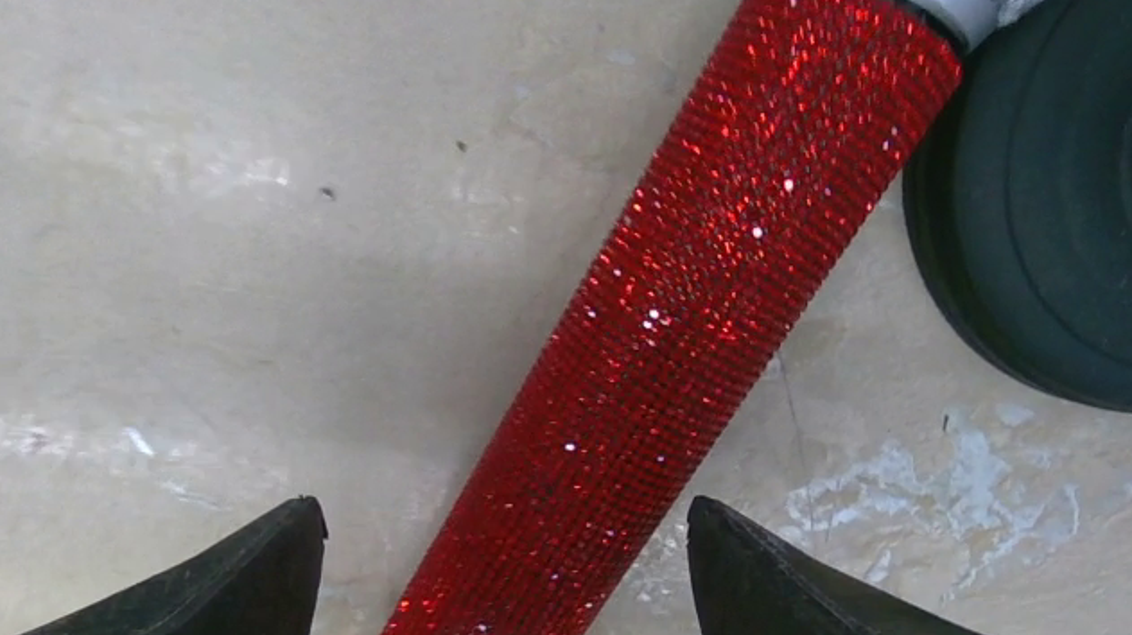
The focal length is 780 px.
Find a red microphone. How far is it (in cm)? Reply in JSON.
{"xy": [829, 79], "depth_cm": 11.8}
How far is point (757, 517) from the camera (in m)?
0.19
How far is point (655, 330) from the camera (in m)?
0.13
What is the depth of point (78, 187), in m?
0.17
